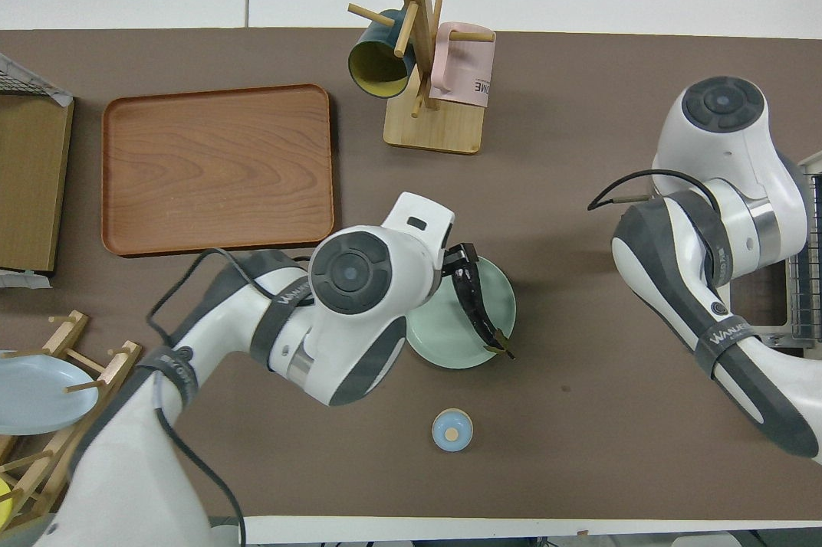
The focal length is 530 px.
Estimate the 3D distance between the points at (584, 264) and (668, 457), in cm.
33.2
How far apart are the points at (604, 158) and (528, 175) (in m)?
0.130
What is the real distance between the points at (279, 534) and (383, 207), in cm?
53.8
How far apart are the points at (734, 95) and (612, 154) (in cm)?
41.0
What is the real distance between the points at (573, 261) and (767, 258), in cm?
39.0
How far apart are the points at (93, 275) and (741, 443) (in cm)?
107.1
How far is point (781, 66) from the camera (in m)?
0.885
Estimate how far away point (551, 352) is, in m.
0.844
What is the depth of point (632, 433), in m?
0.837
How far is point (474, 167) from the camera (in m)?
0.872
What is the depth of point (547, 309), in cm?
84.5
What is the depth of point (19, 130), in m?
0.854
